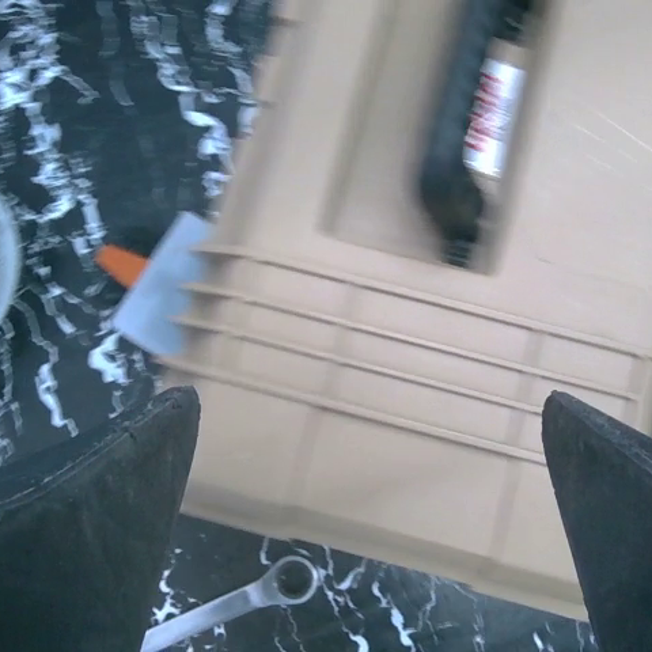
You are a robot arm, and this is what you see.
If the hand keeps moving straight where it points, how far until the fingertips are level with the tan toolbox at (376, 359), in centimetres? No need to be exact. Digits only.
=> 7
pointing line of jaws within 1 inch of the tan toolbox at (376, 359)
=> no
